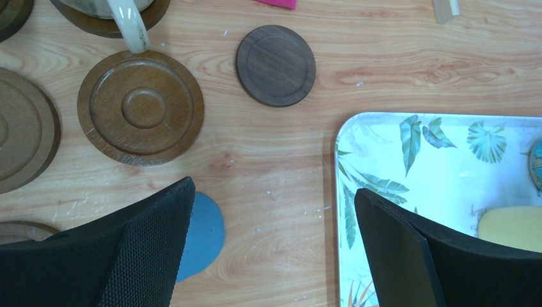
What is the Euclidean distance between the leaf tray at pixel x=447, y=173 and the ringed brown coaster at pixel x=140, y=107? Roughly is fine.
Approximately 0.37 metres.

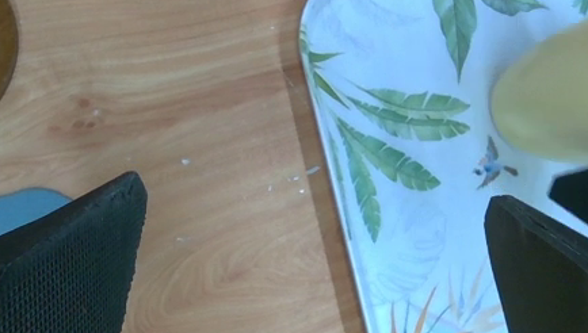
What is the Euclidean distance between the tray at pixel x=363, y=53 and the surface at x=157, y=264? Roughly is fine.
Approximately 0.16 metres.

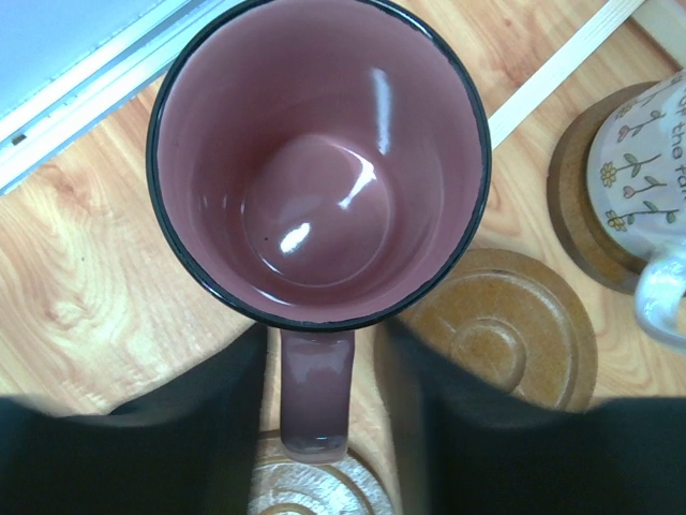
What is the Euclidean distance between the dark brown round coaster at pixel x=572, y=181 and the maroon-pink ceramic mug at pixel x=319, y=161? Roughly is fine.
Approximately 0.15 metres.

